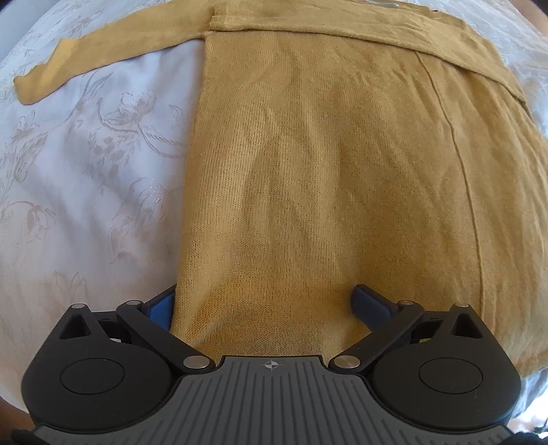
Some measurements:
Find out if the spot at (186, 16) is farther than 0.45m from the camera
Answer in JSON.
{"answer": false}

Find the distance between the spot at (242, 232) and the spot at (304, 200). Answer in m. Answer in JSON.
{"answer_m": 0.036}

Give an estimate of the distance between the spot at (186, 16) and the spot at (54, 238). Answer in m. Answer in JSON.
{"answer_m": 0.248}

quick q: the spot at (334, 343) under 0.05m from the cam? Answer in JSON.
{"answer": false}

